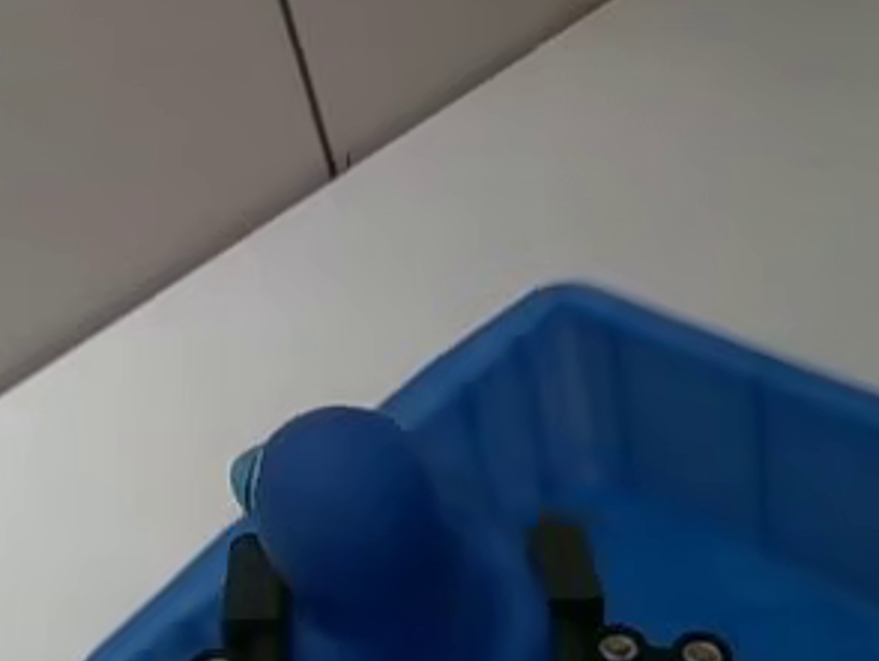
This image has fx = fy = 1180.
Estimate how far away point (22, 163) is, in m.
0.471
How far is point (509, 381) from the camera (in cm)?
32.4
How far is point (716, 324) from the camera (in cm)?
41.6
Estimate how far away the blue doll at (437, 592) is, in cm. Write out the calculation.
Real size ≈ 3.3 cm
Edge pixels: (293, 638), (527, 565)
Size in pixels = √((527 - 293)² + (638 - 565)²) = 245 px
Distance = focal length · real size / size in pixels = 1180 · 3.3 / 245 = 15.9 cm
